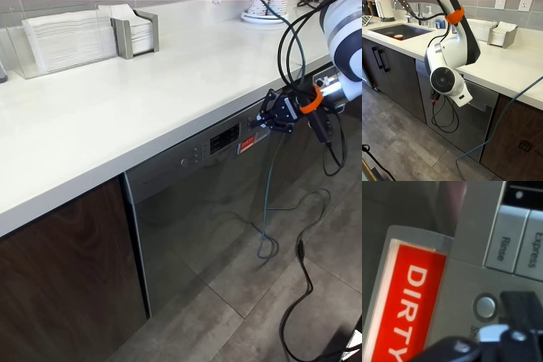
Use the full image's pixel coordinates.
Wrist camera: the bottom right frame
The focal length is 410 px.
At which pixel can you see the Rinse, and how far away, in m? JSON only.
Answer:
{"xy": [504, 241], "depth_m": 0.189}

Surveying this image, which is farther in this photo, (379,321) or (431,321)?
(379,321)

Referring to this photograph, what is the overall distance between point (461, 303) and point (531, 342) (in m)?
0.078

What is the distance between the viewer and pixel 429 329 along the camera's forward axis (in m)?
0.213

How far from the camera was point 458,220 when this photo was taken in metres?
0.202

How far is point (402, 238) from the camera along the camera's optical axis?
0.767 feet

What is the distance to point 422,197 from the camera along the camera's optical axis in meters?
0.236

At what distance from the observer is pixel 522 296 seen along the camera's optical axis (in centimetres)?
16.0

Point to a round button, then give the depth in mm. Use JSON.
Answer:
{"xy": [486, 307], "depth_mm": 191}

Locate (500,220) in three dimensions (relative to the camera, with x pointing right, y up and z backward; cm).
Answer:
(2.2, 2.4, -19.1)

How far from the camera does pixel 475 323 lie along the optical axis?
0.194 meters

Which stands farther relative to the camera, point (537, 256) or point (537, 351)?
point (537, 256)

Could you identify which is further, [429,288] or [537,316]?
[429,288]

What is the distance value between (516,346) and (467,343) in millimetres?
15

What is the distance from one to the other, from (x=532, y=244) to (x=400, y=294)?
0.087m

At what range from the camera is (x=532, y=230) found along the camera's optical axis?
183 mm

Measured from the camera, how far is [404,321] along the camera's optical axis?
0.228 metres

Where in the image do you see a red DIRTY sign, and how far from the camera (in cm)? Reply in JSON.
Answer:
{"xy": [407, 308], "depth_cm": 22.8}

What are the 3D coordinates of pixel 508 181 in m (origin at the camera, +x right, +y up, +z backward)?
(0.026, 0.042, -0.191)

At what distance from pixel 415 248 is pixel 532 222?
0.238 ft
